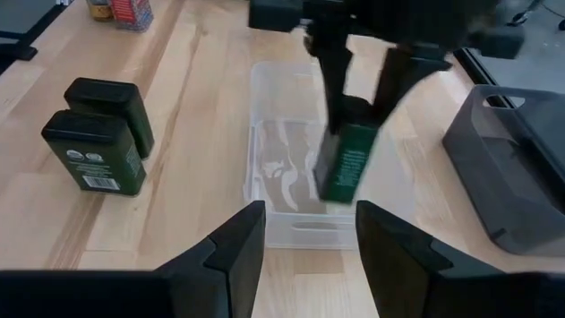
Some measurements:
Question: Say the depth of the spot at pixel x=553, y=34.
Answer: Roughly 2936 millimetres.

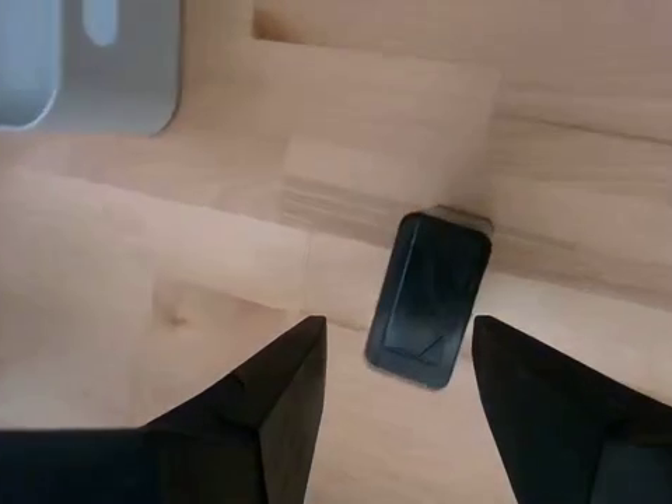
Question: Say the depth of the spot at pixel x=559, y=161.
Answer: Roughly 199 millimetres.

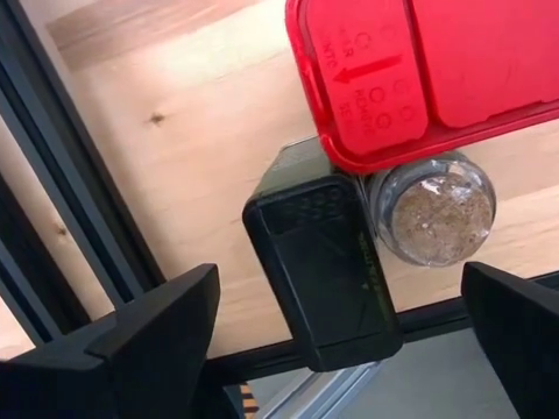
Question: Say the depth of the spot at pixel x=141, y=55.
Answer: Roughly 171 millimetres.

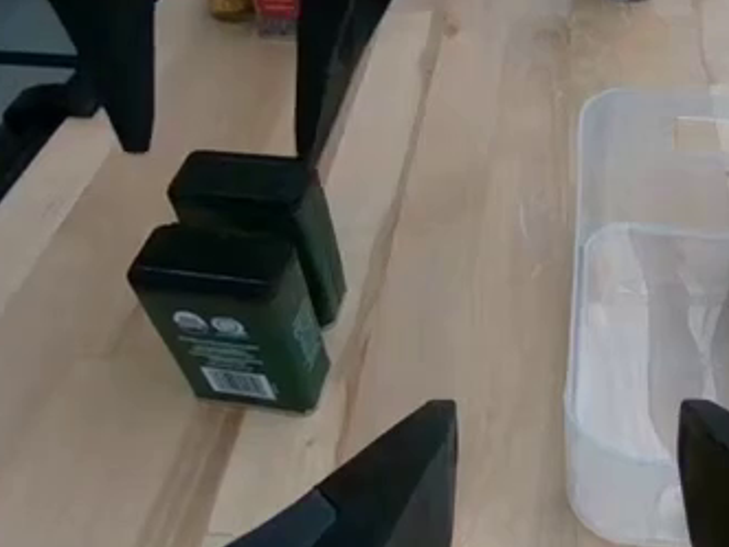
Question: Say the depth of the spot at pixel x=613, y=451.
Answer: Roughly 285 millimetres.

